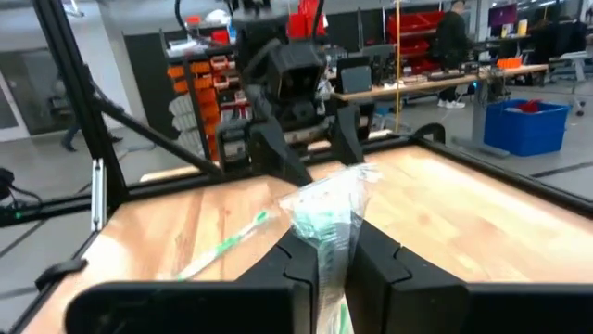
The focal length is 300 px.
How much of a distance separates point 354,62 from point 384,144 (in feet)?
5.455

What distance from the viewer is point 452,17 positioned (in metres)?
3.568

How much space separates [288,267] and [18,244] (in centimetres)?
321.8

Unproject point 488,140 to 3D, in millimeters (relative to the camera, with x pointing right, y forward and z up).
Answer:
(1854, 2881, 272)

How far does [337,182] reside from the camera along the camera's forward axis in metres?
0.092

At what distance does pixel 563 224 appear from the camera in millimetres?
392

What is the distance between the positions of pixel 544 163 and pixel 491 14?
3410 mm

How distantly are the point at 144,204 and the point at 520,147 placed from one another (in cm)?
301.7

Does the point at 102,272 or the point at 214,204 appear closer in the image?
the point at 102,272

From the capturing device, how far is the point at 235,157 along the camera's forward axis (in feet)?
1.021

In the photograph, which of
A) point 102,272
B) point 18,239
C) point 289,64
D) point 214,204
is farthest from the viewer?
point 18,239

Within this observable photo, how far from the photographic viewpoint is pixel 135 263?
1.439 feet

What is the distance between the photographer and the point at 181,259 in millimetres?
434

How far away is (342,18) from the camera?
4.661 metres

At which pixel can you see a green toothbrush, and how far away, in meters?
(228,244), 0.450 meters

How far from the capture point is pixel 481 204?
1.523 ft

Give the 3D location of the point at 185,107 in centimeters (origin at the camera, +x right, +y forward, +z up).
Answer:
(-96.3, 256.2, 52.7)

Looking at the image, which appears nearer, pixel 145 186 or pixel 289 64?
pixel 289 64
